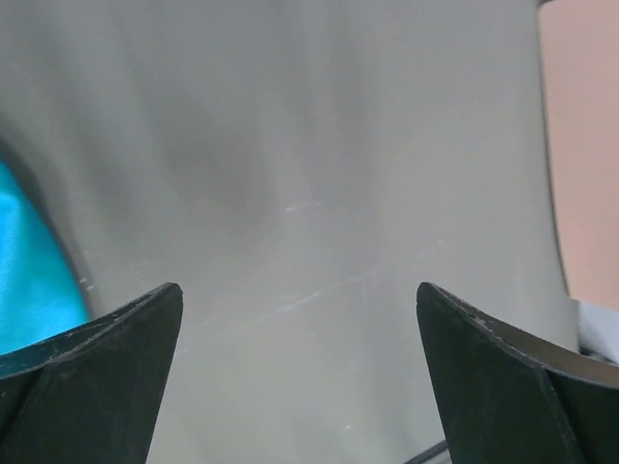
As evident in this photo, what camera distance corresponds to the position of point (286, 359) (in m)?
0.26

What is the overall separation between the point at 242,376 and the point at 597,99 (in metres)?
0.28

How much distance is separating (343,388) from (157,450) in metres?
0.13

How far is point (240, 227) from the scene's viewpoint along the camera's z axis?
226mm

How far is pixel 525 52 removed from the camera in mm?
263

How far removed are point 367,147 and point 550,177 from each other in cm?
16.0

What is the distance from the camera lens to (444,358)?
12.0 centimetres

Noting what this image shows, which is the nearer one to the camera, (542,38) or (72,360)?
(72,360)

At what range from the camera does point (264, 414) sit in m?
0.27

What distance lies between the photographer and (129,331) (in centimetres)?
10.3

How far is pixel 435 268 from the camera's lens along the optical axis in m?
0.28

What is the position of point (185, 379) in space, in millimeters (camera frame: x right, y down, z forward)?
(-74, 88, 239)

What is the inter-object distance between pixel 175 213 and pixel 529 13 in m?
0.25

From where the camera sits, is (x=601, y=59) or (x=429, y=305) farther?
(x=601, y=59)

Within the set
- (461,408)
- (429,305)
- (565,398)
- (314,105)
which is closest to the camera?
(565,398)

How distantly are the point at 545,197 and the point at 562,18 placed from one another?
0.402ft

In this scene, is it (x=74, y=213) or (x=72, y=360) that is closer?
(x=72, y=360)

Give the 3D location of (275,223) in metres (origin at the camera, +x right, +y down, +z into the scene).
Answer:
(-0.020, -0.005, 0.232)

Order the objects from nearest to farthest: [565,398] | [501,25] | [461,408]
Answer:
[565,398], [461,408], [501,25]

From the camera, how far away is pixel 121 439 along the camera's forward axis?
9.9 cm

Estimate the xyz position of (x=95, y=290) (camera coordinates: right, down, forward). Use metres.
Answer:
(-0.110, 0.030, 0.207)

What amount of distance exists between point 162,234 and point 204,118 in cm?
6.3

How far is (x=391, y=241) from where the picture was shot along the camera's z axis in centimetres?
26.4
